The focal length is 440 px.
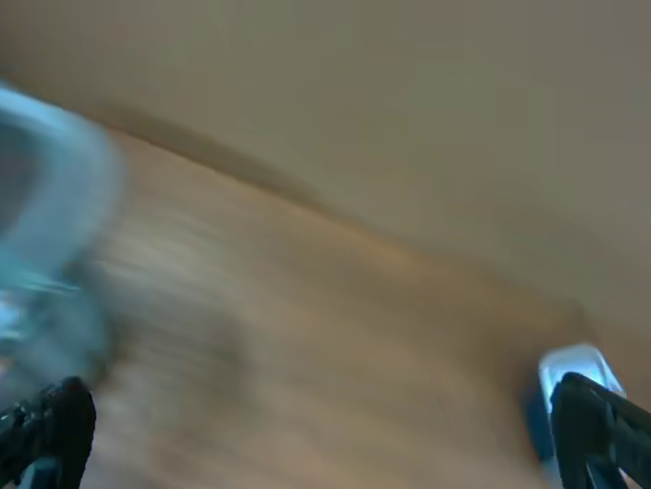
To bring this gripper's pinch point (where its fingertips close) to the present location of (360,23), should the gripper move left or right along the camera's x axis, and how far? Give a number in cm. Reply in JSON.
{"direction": "right", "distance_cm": 3.3}

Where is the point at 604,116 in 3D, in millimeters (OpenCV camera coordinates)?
(242, -111, 381)

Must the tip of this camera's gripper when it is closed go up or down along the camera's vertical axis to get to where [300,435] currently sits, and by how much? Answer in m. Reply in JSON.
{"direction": "down", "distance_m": 0.180}

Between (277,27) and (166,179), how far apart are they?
0.302m

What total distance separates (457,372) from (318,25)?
437 mm

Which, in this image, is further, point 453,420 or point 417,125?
point 453,420

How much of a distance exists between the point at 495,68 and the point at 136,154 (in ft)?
1.684

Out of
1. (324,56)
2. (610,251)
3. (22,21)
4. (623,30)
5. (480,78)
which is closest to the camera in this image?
(623,30)

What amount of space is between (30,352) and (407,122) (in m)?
0.460

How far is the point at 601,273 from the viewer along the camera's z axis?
1.721ft

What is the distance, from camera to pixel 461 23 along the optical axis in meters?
0.367

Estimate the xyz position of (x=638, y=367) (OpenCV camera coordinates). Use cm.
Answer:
(43.7, 17.2, 61.1)

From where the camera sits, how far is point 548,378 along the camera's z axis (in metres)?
0.537

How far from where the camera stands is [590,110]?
381 millimetres

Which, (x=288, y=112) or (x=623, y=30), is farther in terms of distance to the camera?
(x=288, y=112)

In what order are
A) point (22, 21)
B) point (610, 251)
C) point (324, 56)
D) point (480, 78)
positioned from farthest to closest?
point (22, 21)
point (610, 251)
point (324, 56)
point (480, 78)

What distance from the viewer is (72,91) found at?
644 millimetres

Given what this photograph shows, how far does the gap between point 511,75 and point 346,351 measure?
1.166 feet

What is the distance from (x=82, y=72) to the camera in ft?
1.980

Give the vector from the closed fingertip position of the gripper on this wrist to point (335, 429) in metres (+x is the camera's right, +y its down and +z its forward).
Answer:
(0.013, 0.177, 0.406)

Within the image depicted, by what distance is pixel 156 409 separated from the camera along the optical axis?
47.9 centimetres

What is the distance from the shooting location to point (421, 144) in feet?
1.579

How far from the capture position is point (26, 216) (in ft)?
1.380

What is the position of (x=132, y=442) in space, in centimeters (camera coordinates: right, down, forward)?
(-20.3, 20.7, 45.8)

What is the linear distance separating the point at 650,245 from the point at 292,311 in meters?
0.411

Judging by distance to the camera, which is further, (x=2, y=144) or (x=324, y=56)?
(x=324, y=56)

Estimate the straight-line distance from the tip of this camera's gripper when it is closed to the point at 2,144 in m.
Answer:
0.376
